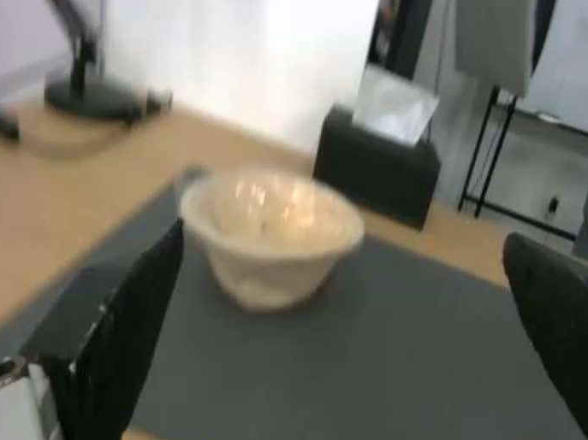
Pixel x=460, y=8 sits 196 centimeters from the camera.
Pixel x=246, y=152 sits 78 centimeters from the camera.
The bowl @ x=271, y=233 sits 49 centimeters from the camera.
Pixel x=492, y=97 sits 258 centimeters from the camera.
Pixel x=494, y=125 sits 271 centimeters from the camera.
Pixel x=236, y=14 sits 83 centimeters from the camera.
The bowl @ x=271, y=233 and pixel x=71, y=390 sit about 41 centimeters from each other.
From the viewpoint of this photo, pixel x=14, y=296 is 37 centimeters away.
